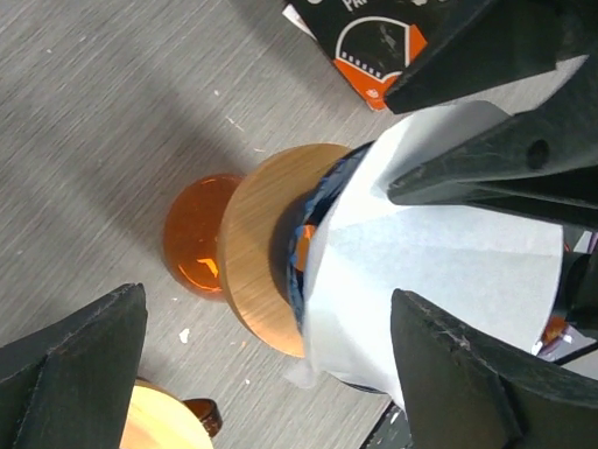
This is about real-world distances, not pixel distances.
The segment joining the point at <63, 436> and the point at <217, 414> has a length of 8.5 in.
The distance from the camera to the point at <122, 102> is 12.6 in.
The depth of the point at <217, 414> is 11.5 in.
